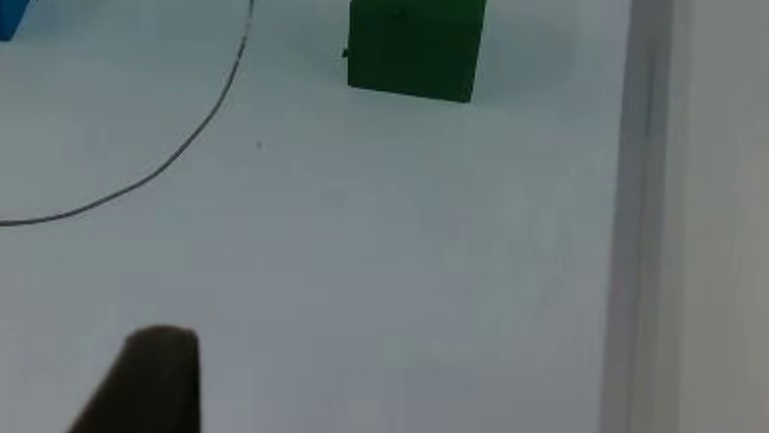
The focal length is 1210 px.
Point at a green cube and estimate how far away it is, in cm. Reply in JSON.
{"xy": [416, 8], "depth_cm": 44.5}
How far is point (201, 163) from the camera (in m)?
0.464
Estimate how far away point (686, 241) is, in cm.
43.2
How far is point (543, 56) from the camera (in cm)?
49.0
